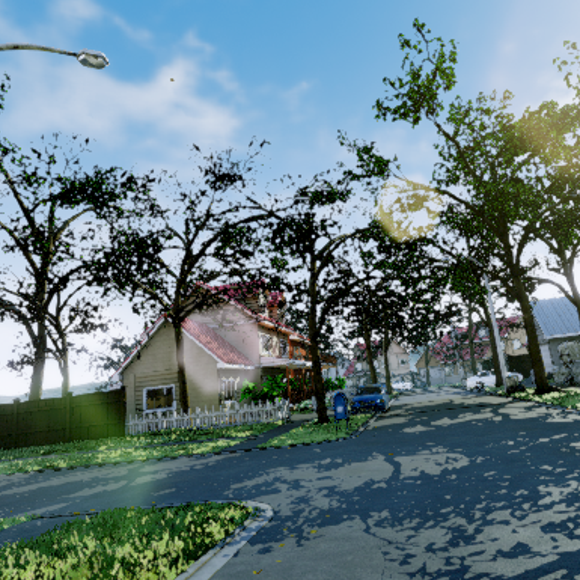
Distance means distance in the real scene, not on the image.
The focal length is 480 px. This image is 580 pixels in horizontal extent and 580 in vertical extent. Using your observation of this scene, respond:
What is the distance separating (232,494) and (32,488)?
655cm

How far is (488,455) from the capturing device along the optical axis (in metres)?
8.75

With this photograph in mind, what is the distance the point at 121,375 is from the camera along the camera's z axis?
29.7 m

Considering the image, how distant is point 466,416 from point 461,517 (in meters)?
12.8

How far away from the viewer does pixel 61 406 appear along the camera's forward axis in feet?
85.2

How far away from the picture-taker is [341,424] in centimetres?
1878

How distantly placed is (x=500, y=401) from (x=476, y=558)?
20.9 meters

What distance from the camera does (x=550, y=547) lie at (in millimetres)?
4061

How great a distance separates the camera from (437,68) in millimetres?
18223

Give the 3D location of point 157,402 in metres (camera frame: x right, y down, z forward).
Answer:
(-8.52, 7.36, 32.99)

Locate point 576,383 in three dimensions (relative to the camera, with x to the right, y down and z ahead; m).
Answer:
(16.54, 5.34, 26.68)

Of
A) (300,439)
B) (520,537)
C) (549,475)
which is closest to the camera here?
(520,537)

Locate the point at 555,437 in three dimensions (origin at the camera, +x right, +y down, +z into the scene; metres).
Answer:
(5.61, 3.09, 9.84)

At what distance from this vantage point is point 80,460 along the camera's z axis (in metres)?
17.2

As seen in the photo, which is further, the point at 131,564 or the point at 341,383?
the point at 341,383

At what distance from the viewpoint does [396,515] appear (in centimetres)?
567

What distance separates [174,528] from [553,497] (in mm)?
4557

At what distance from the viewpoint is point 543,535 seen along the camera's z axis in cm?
437

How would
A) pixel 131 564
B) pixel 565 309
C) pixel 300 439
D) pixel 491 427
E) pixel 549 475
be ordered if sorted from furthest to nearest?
pixel 565 309 > pixel 300 439 > pixel 491 427 > pixel 549 475 > pixel 131 564

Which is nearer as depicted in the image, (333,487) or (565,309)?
(333,487)

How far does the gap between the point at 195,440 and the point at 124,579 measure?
598 inches

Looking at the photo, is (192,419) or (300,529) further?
(192,419)

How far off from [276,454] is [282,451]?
53 centimetres
